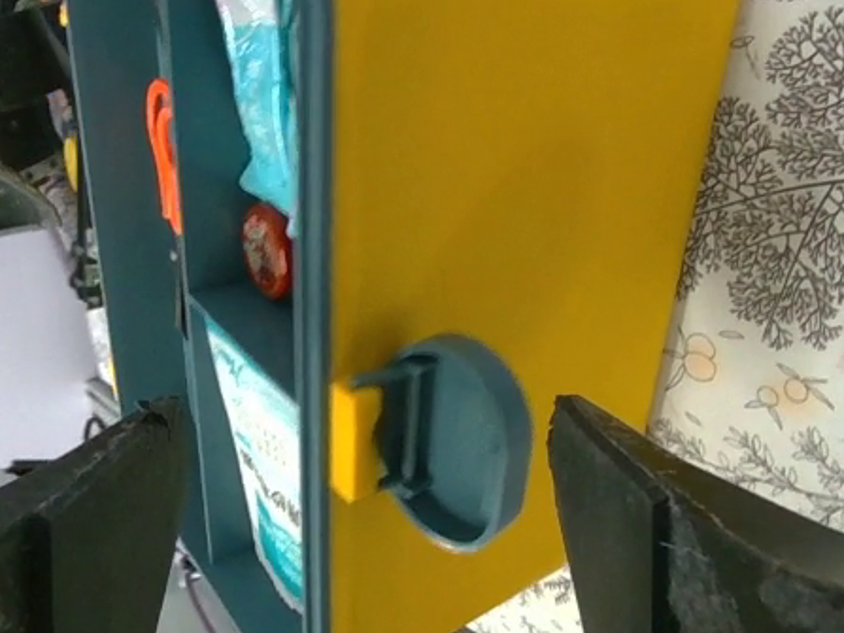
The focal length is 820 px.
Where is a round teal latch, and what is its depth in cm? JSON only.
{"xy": [455, 416], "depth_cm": 17.2}
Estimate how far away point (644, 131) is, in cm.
20.0
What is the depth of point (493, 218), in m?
0.181
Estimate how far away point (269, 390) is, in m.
0.214
